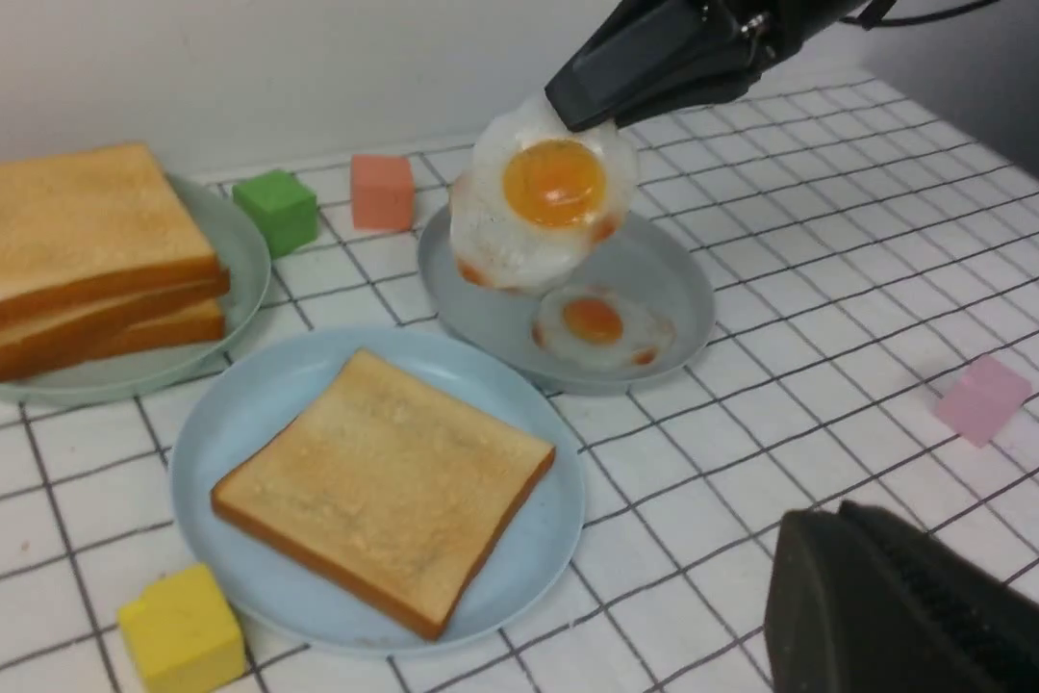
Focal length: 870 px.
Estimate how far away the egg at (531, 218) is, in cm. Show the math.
Real span ~ 6.6 cm
Edges: (502, 289), (568, 131)
Span in pixels = sqrt((568 - 502)**2 + (289 - 131)**2) = 171 px
Depth = focal length * real span / span in pixels = 870 * 6.6 / 171 = 33.6 cm
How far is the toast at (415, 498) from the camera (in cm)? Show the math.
Real span ~ 11.0 cm
Edges: (289, 423), (494, 545)
Span in pixels = sqrt((494 - 289)**2 + (545 - 423)**2) = 239 px
Depth = focal length * real span / span in pixels = 870 * 11.0 / 239 = 40.0 cm
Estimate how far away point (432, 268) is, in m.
0.52
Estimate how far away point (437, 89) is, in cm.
61.5
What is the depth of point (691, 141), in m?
0.71
